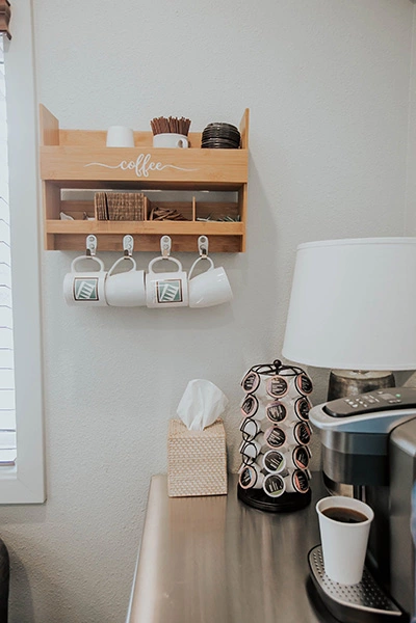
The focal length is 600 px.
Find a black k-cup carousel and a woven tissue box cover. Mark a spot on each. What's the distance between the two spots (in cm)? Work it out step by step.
Black k-cup carousel: pixel (276, 438), depth ≈ 122.9 cm
Woven tissue box cover: pixel (197, 460), depth ≈ 126.8 cm
Difference in the image plane ≈ 17.0 cm
Depth difference = 126.8 - 122.9 = 3.9 cm
Total distance = sqrt(difference in the image plane^2 + depth difference^2) = sqrt(17.0^2 + 3.9^2) = 17.4 cm
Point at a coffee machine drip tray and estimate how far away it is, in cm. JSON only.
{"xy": [353, 596], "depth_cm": 95.1}
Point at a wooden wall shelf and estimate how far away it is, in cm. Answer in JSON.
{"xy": [140, 175], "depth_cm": 123.8}
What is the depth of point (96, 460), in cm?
140.5
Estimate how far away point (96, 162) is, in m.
1.234
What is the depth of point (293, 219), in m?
1.386
